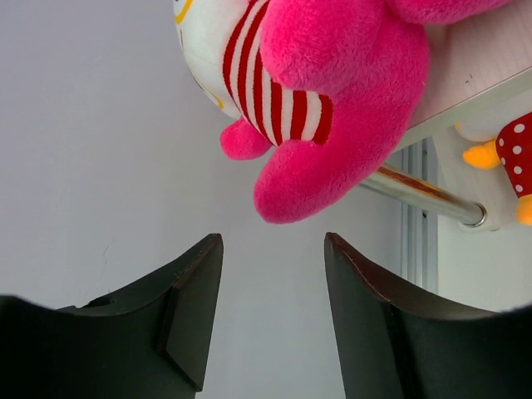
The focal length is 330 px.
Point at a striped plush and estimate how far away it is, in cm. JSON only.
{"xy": [320, 79], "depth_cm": 10.4}
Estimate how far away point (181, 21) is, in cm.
18.0
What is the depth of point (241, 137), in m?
0.186
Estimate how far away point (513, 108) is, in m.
0.308
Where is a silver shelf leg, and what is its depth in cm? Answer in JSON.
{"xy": [391, 182], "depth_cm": 25.1}
